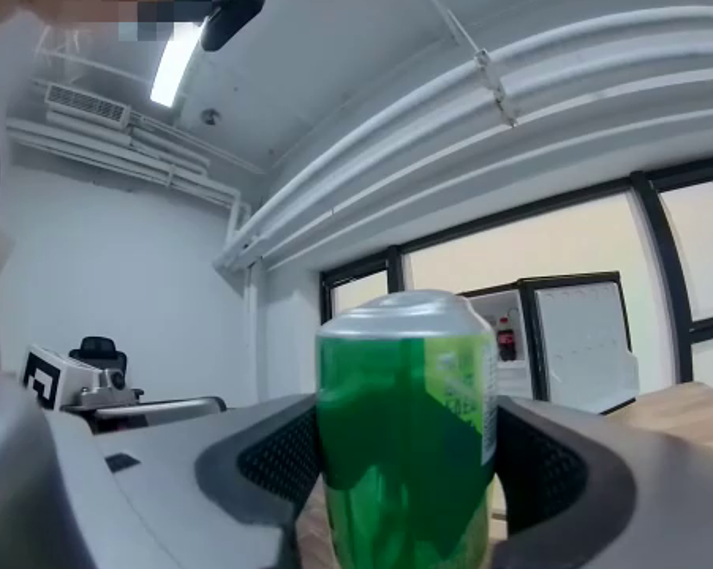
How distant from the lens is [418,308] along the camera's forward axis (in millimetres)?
70

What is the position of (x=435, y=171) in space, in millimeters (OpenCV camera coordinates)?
(445, -675, 1273)

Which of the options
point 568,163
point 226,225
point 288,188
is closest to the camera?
point 568,163

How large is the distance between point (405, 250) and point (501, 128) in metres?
1.06

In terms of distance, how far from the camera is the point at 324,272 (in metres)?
2.44

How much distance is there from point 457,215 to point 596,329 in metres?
1.02

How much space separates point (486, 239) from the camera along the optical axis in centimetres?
135.3

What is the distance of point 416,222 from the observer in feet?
4.63

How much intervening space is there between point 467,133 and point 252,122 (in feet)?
7.67

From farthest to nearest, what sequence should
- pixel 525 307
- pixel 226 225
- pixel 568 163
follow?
pixel 226 225, pixel 568 163, pixel 525 307

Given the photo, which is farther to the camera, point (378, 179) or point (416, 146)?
point (378, 179)

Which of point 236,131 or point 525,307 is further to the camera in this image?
point 236,131

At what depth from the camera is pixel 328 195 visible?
1491mm

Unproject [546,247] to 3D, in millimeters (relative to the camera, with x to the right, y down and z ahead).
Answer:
(1059, -216, 1068)

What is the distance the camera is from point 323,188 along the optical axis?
149.9 centimetres

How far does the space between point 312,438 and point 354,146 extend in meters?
1.23

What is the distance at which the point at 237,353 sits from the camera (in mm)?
2530

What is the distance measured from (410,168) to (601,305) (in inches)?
45.92

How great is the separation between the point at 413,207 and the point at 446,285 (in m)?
0.56

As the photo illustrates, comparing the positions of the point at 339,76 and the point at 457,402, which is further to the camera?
the point at 339,76

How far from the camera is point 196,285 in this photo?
7.865ft

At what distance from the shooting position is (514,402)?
0.215 feet

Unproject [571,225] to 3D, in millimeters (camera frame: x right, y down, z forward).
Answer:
(1174, -340, 965)
